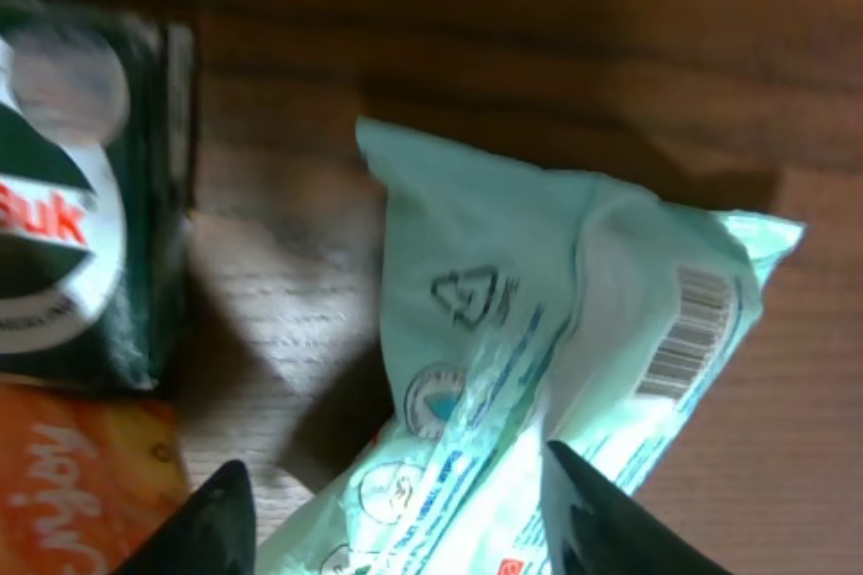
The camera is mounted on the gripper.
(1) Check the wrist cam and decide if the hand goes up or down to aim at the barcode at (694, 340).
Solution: up
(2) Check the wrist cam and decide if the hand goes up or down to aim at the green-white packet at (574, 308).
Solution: up
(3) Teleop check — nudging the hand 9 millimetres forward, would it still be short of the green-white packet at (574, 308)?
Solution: yes
